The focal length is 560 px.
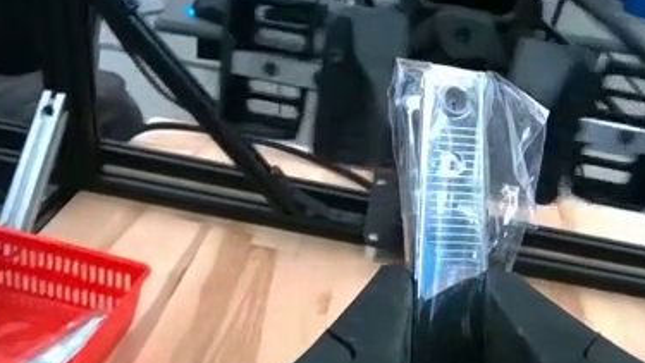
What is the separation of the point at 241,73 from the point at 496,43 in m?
0.101

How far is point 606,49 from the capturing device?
7.99 inches

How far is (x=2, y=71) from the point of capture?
112.7 cm

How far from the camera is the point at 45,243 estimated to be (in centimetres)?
46.4

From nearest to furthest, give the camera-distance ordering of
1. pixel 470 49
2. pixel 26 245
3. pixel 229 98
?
pixel 470 49 < pixel 229 98 < pixel 26 245

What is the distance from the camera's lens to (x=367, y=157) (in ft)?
0.671

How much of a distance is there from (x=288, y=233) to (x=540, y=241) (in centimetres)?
28.6

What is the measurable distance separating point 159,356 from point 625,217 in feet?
1.953

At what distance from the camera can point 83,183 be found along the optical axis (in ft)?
1.998

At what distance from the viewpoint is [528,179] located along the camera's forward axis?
9.7 centimetres

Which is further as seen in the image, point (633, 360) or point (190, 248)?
point (190, 248)

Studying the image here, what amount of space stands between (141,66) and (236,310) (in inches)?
9.57

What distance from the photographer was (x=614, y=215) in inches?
27.77

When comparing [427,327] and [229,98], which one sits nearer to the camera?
[427,327]

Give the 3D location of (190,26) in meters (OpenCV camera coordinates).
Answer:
(-0.198, -0.236, 0.891)

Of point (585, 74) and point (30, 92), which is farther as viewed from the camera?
point (30, 92)

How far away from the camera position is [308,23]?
226 mm

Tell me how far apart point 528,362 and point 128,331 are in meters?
0.445

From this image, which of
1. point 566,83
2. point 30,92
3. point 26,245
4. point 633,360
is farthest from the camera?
point 30,92

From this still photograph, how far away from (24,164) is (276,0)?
407 millimetres

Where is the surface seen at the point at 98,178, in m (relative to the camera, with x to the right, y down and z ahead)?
(-0.228, -0.003, 0.612)

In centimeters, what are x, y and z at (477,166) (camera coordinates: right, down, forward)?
(2.7, -0.3, 9.6)

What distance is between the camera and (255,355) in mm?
458
